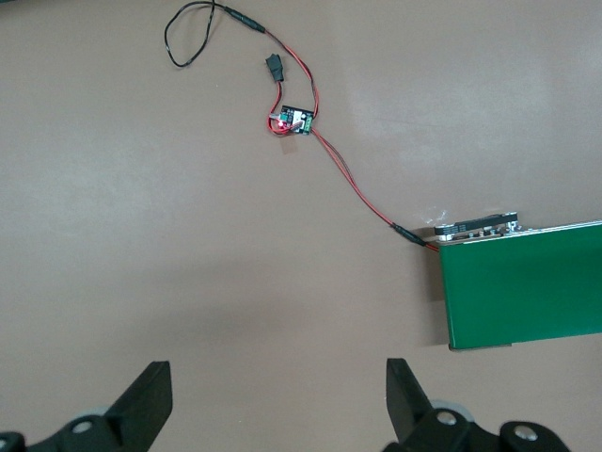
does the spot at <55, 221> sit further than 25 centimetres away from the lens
yes

